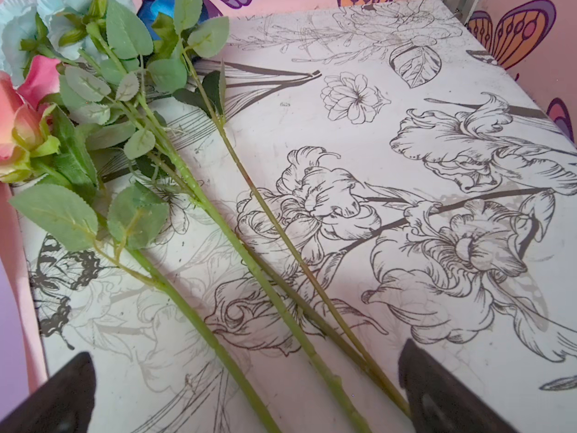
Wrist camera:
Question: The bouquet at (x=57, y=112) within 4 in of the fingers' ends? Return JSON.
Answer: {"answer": false}

